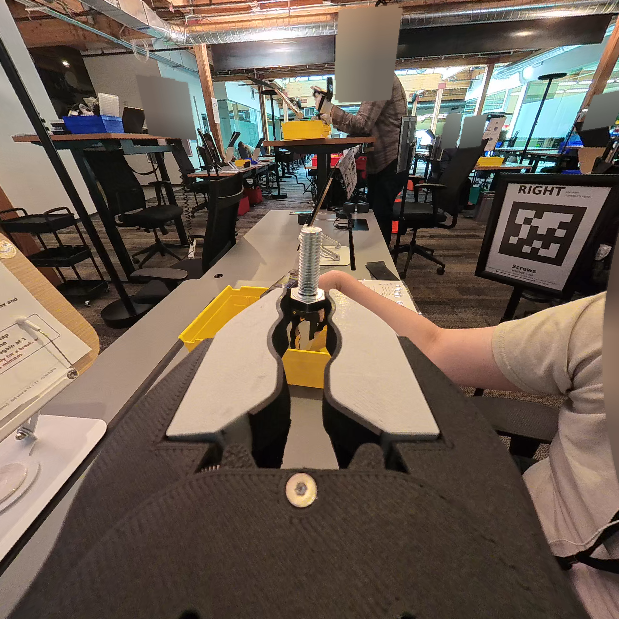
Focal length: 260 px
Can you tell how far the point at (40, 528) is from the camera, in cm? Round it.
32 centimeters
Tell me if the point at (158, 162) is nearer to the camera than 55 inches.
no
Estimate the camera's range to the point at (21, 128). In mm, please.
3805 millimeters
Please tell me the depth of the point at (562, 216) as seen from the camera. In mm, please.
646 millimeters
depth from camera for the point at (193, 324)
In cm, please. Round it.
51 centimeters
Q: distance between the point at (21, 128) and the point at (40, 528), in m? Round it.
5.98 meters
